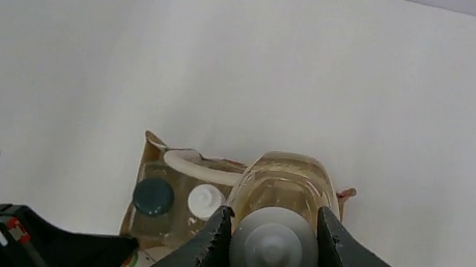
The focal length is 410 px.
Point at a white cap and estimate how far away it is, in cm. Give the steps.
Location: (205, 199)
Edge pixels: (191, 213), (216, 189)
Span in pixels = √((216 - 191)² + (213 - 189)²) = 35 px
Actual span ≈ 3.0 cm
Distance from the camera = focal length × actual span / span in pixels = 410 × 3.0 / 35 = 35.1 cm
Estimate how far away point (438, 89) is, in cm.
57.9
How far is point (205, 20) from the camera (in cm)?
62.9
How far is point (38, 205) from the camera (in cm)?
55.0
